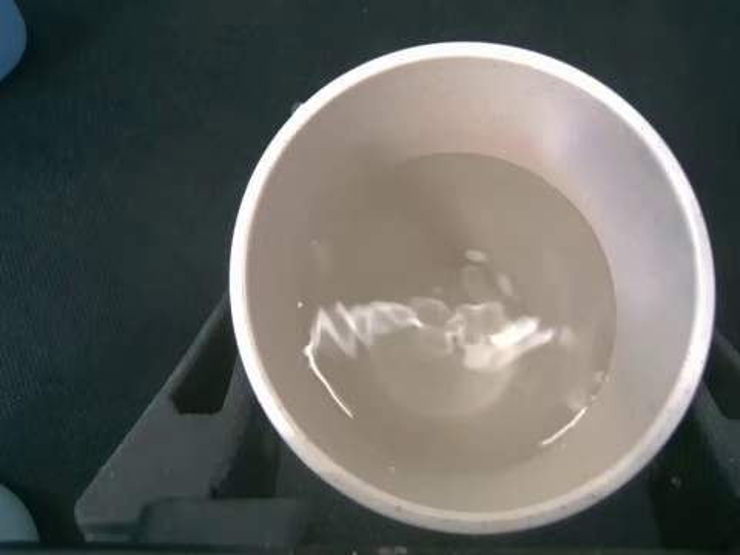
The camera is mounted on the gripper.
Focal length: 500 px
| the cup located at 666,201 depth value | 7.8 cm |
| the spot at pixel 649,33 distance to camera | 20.5 cm |
| the spot at pixel 588,531 depth value | 15.3 cm |
